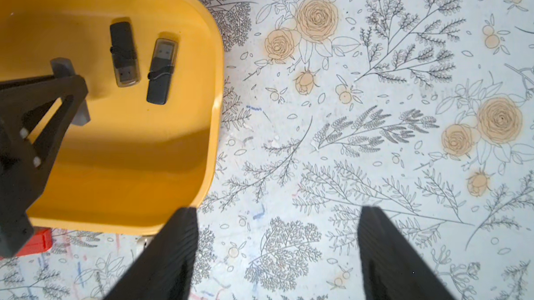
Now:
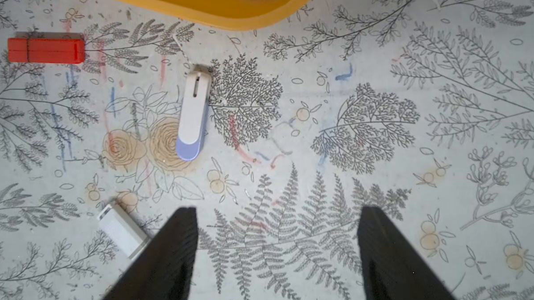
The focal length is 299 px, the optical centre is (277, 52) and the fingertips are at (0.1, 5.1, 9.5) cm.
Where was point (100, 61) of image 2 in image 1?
[65, 242]
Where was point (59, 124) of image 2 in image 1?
out of view
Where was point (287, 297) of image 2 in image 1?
out of view
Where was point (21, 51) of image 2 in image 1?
out of view
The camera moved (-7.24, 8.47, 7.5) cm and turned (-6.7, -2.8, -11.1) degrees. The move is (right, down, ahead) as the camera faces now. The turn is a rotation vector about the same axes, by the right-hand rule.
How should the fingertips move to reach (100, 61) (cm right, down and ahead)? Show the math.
Match in image 1: (65, 242)
Lens distortion: small, but non-square pixels can throw off triangulation
Estimated depth ≈ 22.4 cm
Right of the camera = (x − centre x) × depth / focal length = (100 − 277) × 22.4 / 299 = -13.3 cm
Down from the camera = (y − centre y) × depth / focal length = (61 − 52) × 22.4 / 299 = 0.7 cm
Offset = (right, down, depth) − fingertips = (-13.3, 0.7, 22.4) − (0.1, 5.1, 9.5) = (-13.4, -4.4, 12.9) cm
Between the fingers? no
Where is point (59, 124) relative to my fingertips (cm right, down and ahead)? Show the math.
Match in image 1: out of view, so can't triangulate
Estimated depth ≈ 23.0 cm
Right of the camera ≈ -16.8 cm
Down from the camera ≈ 5.2 cm
Offset = (right, down, depth) − fingertips = (-16.8, 5.2, 23.0) − (0.1, 5.1, 9.5) = (-16.9, 0.1, 13.5) cm
Between the fingers? no
